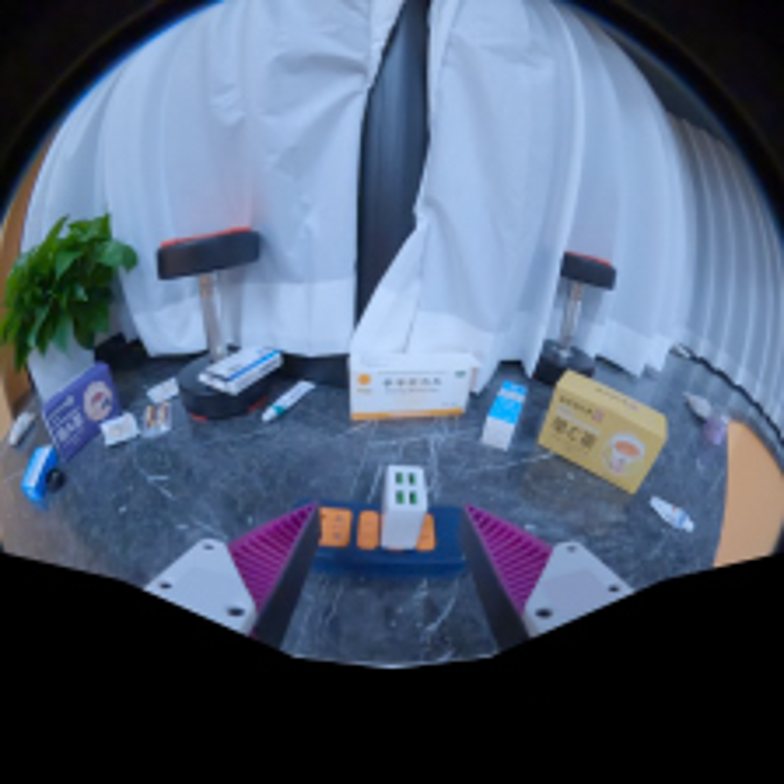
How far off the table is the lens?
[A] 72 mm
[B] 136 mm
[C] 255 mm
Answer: C
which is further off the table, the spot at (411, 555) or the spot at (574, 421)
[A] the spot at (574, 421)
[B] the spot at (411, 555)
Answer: A
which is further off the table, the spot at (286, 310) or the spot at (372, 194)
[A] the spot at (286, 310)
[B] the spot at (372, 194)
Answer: B
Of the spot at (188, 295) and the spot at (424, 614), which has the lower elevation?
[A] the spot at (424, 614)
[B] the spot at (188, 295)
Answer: A
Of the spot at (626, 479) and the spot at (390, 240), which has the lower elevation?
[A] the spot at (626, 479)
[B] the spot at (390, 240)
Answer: A
